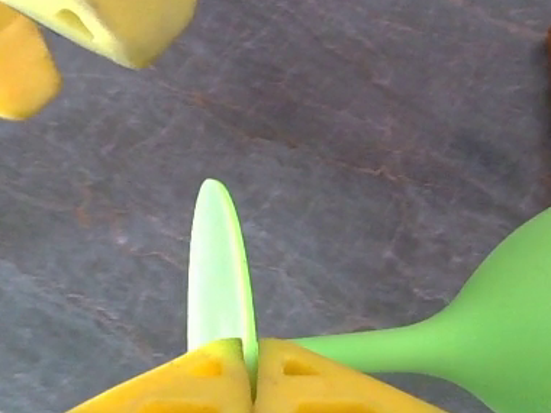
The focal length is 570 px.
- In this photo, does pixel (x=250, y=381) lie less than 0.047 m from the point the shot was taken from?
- no
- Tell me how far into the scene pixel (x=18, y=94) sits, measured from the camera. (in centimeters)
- 13.2 cm
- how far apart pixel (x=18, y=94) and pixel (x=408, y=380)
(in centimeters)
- 24.0 cm
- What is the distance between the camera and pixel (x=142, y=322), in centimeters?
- 29.7 cm
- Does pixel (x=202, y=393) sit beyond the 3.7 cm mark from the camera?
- yes
